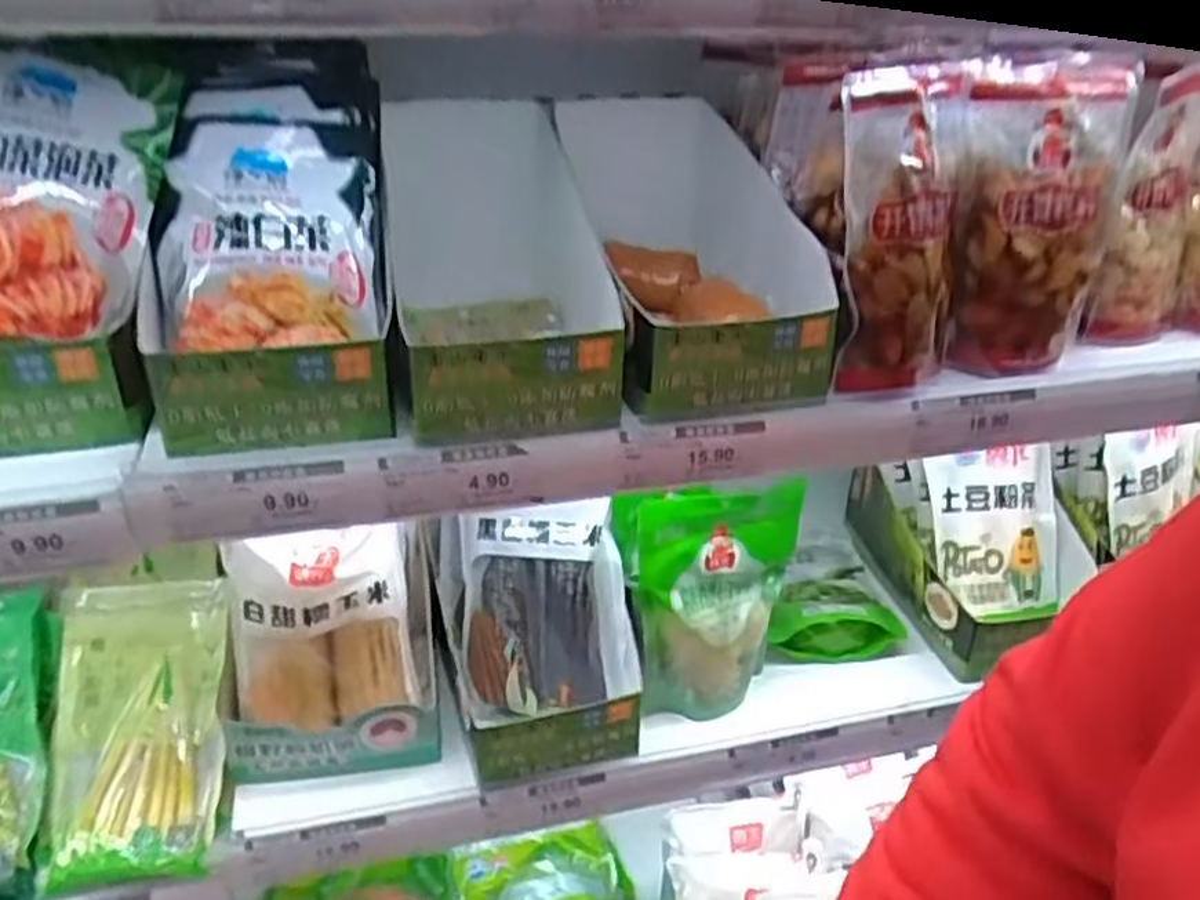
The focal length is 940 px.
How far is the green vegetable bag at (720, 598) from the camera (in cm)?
77.8
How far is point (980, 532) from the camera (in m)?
0.863
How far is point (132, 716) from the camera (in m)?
0.717
